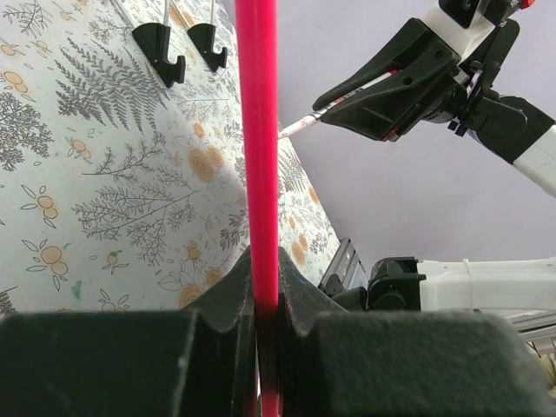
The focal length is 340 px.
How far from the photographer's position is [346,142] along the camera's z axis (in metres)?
0.752

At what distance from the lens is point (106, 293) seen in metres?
0.234

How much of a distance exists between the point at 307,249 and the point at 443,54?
358 millimetres

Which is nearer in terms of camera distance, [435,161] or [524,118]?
[524,118]

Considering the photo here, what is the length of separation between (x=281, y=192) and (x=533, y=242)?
1.766 ft

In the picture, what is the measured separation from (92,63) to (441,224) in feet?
2.303

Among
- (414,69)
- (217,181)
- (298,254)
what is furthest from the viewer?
(298,254)

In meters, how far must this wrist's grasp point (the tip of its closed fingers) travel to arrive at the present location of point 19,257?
0.154

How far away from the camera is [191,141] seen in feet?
1.323

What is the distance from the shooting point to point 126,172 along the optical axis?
29.5 cm

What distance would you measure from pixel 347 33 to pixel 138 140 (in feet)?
1.827

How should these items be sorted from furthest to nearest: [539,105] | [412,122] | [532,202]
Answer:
1. [532,202]
2. [539,105]
3. [412,122]

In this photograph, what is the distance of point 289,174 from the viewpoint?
2.128ft

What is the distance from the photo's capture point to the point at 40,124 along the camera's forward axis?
242 mm

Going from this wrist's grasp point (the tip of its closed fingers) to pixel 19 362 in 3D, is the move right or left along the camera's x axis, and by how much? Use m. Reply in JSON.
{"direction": "left", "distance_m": 0.021}

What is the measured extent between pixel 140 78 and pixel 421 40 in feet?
0.932

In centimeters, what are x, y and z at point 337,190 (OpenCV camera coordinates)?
(15.3, -4.8, 78.5)

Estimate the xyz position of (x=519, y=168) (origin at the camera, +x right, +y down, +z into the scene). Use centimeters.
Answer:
(27.6, -4.9, 37.5)

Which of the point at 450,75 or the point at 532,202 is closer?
the point at 450,75

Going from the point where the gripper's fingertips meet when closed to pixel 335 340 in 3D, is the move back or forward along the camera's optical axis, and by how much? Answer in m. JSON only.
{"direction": "back", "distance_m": 0.112}

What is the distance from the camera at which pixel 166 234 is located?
1.009 ft

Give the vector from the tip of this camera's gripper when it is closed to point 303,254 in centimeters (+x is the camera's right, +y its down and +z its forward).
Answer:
(5.4, 5.2, 40.4)

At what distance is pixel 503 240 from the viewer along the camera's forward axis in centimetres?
70.4

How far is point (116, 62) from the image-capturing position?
34.3 centimetres

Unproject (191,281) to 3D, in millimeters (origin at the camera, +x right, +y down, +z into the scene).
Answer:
(-72, 64, 310)

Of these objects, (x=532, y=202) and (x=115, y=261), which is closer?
(x=115, y=261)

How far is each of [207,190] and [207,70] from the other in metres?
0.232
